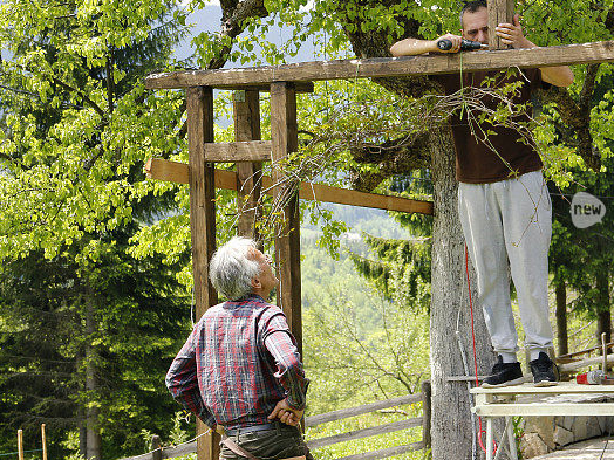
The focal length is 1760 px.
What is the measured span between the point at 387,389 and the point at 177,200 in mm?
20913

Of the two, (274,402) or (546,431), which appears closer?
(274,402)

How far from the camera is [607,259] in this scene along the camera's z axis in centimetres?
2961

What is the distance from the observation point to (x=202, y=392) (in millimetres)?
6374

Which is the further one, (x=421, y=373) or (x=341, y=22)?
(x=421, y=373)

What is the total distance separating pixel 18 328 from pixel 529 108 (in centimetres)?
3353

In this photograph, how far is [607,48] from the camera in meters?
7.72

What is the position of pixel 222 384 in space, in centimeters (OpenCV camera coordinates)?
(-30, 54, 621)

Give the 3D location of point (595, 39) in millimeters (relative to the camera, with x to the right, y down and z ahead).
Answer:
(2453, -1622, 14858)

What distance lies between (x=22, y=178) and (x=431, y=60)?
10.8 meters

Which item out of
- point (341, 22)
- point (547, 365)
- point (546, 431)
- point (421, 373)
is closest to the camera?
point (547, 365)

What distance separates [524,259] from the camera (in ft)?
27.3

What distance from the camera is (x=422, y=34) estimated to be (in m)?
14.1

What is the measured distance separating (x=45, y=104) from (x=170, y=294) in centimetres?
594

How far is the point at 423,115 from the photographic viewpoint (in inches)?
339

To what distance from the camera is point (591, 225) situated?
3007 centimetres

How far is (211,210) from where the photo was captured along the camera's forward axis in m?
9.21

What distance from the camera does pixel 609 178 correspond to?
1177 inches

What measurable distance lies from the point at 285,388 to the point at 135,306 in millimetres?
28534

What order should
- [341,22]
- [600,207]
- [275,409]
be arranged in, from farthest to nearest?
[600,207] > [341,22] > [275,409]

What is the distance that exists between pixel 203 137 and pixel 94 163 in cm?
895

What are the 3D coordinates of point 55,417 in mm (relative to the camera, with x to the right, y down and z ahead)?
(-5154, 3846, 36319)

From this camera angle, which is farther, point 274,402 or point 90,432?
point 90,432
